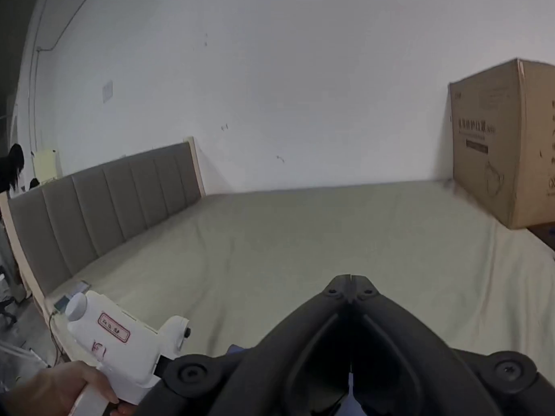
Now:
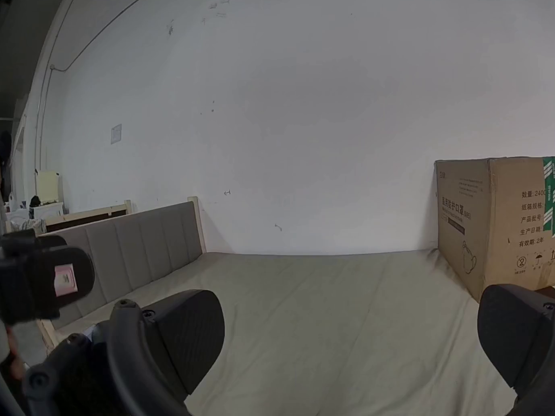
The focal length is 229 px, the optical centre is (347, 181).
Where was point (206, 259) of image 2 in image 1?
[205, 201]
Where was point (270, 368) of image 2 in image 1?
[271, 305]
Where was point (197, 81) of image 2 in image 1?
[189, 19]
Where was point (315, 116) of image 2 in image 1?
[317, 38]
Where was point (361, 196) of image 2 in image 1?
[370, 120]
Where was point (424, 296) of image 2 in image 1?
[448, 220]
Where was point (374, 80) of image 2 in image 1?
[381, 0]
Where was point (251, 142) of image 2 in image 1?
[248, 71]
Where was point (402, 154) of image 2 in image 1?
[413, 75]
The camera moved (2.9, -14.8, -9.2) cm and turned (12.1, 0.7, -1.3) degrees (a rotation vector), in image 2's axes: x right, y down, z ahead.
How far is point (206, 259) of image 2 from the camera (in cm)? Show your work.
Match in image 1: (205, 201)
Lens distortion: too large to triangulate
Depth ≈ 120.3 cm
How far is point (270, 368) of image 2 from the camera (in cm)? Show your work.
Match in image 1: (271, 305)
Lens distortion: too large to triangulate
Depth ≈ 43.2 cm
